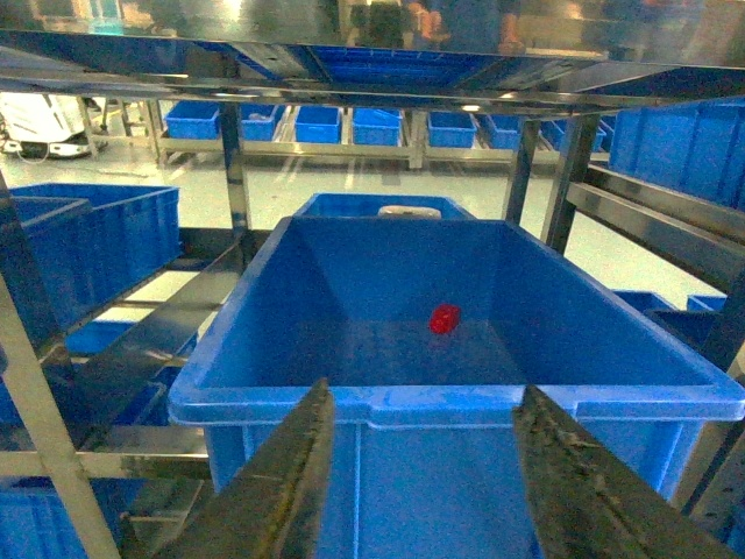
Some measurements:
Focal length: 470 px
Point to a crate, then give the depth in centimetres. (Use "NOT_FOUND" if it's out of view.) <442, 402>, 27 centimetres
